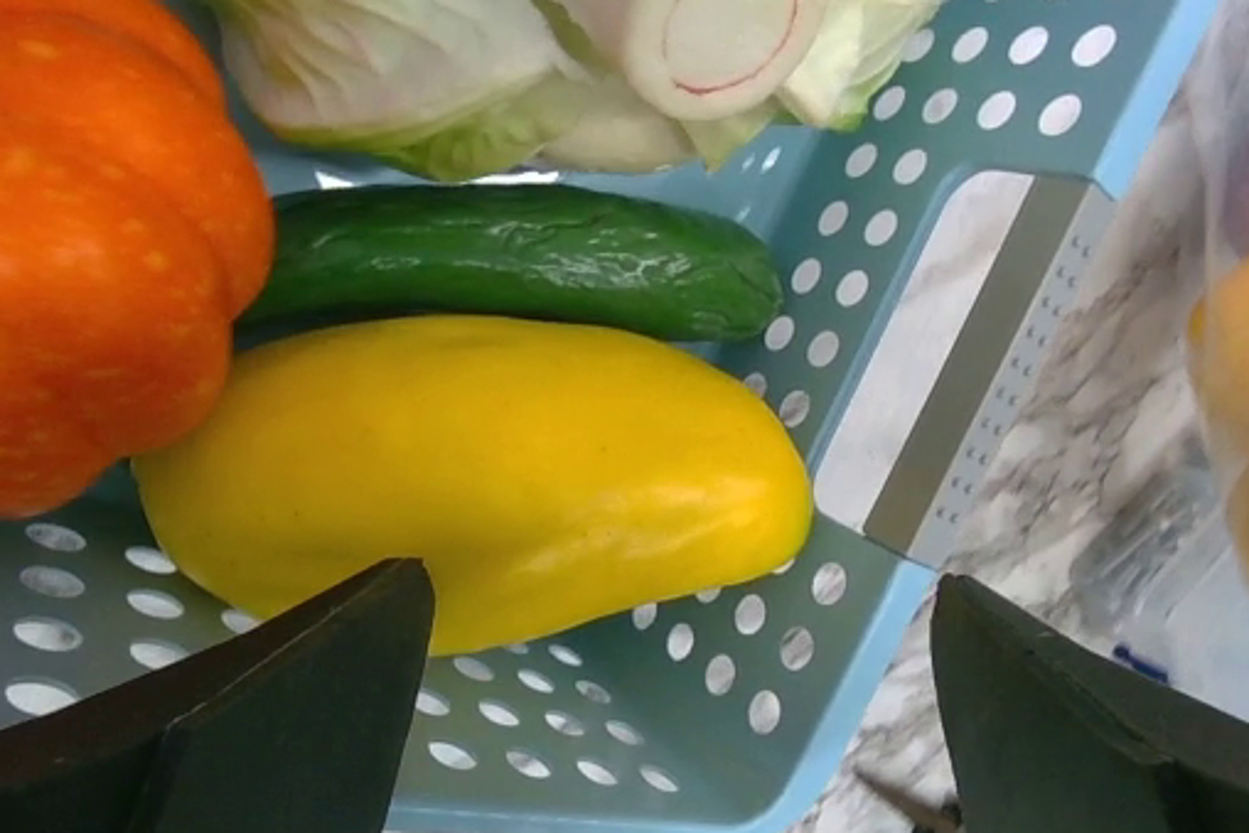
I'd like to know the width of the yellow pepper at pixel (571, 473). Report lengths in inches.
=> 2.2 inches
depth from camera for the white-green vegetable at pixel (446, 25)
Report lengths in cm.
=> 13.1 centimetres
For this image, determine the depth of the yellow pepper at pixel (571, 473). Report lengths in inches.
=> 6.2 inches
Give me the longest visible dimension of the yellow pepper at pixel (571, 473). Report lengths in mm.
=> 111 millimetres
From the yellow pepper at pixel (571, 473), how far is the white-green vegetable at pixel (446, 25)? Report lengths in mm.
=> 68 millimetres
